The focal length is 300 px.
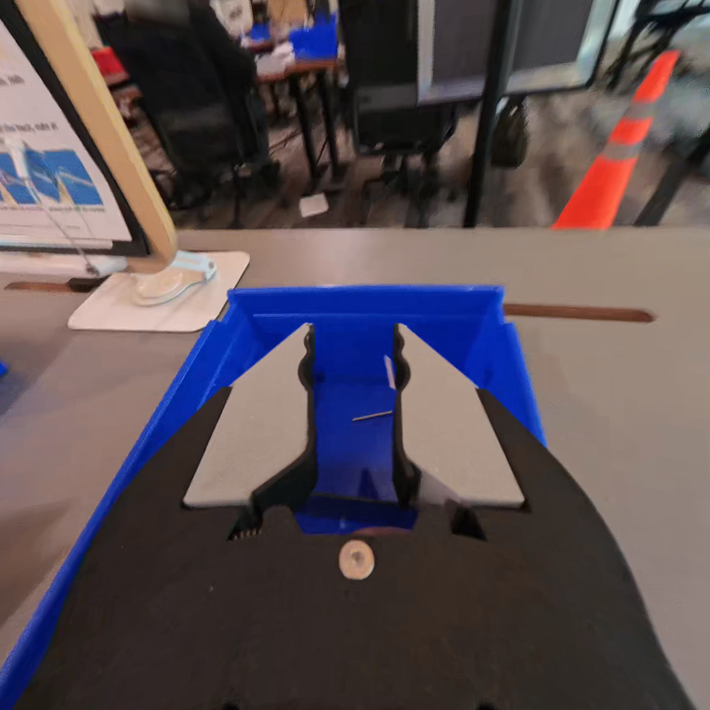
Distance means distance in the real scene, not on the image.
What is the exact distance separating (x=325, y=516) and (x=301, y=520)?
0.067 ft

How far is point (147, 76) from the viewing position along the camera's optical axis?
5.007 feet

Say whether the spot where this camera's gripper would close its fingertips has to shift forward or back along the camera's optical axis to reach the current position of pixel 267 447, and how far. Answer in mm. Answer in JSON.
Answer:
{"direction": "back", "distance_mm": 79}

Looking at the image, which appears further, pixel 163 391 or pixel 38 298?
pixel 38 298

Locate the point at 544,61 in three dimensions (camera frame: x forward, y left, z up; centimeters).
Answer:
(41.8, -26.6, 41.2)

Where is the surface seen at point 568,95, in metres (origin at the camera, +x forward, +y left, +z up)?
(2.964, -2.125, 2.585)

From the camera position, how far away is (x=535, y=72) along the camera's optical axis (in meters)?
0.43

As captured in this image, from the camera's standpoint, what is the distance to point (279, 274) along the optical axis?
0.43m

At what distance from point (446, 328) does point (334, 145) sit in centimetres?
247.3

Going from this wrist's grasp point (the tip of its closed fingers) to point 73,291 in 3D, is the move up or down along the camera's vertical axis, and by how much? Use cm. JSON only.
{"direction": "up", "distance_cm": 8.7}

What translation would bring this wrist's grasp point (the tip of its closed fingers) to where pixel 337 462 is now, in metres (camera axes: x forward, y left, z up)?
(0.096, 0.015, -0.104)

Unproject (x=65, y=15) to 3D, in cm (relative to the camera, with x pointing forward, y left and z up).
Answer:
(16.1, 15.6, 18.3)

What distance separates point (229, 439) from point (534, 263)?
1.367 feet

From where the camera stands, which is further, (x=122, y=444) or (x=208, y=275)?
(x=208, y=275)

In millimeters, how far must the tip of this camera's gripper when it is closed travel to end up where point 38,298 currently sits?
590

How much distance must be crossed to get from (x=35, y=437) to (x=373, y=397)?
34.7 centimetres

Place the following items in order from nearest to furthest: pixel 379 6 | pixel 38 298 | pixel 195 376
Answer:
pixel 195 376
pixel 38 298
pixel 379 6

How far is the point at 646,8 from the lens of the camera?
2.75 metres

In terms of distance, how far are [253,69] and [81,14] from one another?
2.36 m

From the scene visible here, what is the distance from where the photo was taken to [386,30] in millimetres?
1269

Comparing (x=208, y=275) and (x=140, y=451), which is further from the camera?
(x=208, y=275)

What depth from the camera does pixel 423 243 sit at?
42.9 centimetres

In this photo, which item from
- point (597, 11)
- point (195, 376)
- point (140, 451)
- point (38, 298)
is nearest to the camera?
point (140, 451)

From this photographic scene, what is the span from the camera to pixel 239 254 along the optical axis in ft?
1.52

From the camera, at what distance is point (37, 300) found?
1.514 ft

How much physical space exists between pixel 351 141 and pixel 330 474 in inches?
135.47

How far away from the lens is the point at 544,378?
0.900 feet
